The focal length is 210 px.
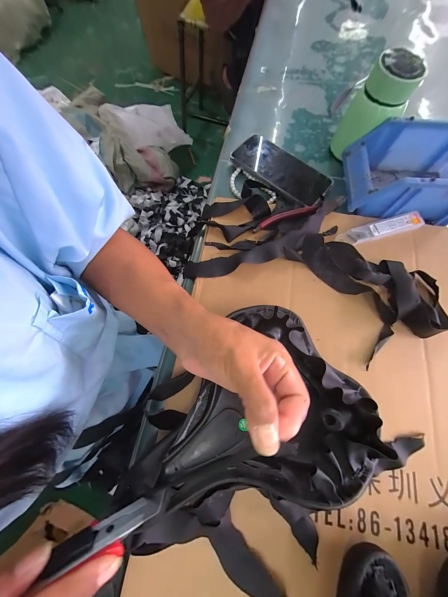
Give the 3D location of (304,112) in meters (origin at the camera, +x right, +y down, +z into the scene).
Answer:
(0.161, -0.371, 0.422)

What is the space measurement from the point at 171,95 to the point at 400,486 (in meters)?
2.469

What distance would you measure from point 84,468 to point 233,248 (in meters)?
0.425

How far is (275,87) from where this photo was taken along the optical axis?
17.44 inches

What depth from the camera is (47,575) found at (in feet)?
0.453

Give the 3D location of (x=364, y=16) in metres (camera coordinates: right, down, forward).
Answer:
(0.393, -0.786, 0.590)

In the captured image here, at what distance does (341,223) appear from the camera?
0.318m

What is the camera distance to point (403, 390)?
0.249 m

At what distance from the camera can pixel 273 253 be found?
0.938 feet

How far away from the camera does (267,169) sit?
0.347 m

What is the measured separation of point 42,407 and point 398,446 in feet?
1.136

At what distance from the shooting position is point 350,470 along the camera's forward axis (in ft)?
0.540

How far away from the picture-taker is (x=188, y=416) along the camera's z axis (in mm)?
204

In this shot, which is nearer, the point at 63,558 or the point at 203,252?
the point at 63,558

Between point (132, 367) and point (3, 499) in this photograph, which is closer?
point (3, 499)

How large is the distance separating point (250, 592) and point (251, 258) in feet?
1.106

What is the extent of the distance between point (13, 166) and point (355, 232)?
363mm

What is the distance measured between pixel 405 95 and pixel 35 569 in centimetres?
60.5

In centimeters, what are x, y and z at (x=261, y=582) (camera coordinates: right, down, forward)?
(3.5, 26.3, 19.6)

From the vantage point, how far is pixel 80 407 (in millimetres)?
225

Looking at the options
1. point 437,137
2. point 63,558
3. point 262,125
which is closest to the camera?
point 63,558

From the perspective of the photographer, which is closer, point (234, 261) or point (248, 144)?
point (234, 261)

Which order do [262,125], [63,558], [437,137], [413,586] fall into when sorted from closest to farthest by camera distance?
[63,558]
[413,586]
[437,137]
[262,125]
